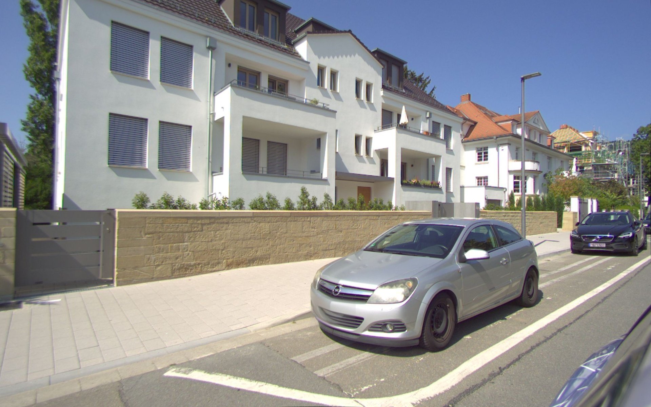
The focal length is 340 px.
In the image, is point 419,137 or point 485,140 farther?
point 485,140

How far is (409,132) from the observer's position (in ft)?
61.2

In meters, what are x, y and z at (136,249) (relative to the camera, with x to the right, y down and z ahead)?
(-3.38, 0.87, 6.17)

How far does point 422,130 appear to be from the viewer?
2210cm

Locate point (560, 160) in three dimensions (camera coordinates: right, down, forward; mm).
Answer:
(30292, -4720, 42558)

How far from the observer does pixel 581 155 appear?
2028 inches

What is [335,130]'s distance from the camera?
15.2 m

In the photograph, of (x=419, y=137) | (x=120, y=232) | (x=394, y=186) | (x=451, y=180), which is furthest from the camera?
(x=451, y=180)

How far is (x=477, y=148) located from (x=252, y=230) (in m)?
33.6

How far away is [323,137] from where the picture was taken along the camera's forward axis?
595 inches

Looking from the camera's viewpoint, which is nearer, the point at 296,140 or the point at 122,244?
the point at 122,244

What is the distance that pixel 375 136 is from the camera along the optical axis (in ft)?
62.4

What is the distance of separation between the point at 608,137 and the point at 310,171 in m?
56.7

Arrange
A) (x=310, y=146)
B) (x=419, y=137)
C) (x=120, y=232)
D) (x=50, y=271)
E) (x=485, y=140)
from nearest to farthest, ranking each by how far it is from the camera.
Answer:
1. (x=120, y=232)
2. (x=50, y=271)
3. (x=310, y=146)
4. (x=419, y=137)
5. (x=485, y=140)

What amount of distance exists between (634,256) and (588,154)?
51.3 metres

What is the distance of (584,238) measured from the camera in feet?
38.3

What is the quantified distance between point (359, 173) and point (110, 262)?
544 inches

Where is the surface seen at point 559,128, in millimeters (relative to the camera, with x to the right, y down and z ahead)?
(40452, -11695, 57034)

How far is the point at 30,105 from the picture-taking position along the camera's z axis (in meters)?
31.0

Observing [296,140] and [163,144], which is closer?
[163,144]

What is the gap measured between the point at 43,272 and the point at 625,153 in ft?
259

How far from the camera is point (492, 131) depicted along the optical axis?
112 feet

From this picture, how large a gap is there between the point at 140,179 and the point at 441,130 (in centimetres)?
1940
